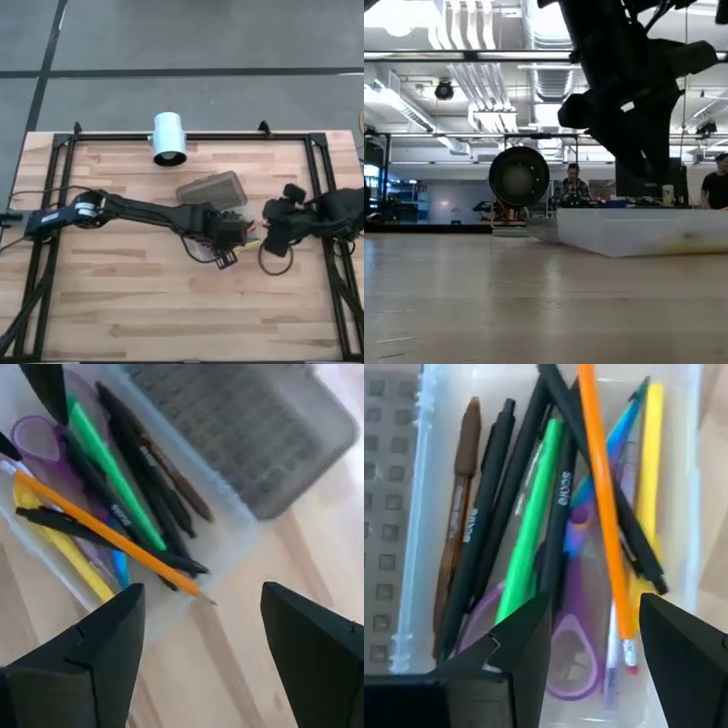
[INFO] gap fingertips the orange pencil seen at (602,506): 6.6 cm.
[INFO] TCP vertical move in camera frame for the supply box seen at (685,494): Up.
[INFO] the supply box seen at (685,494) camera distance: 19.1 cm.
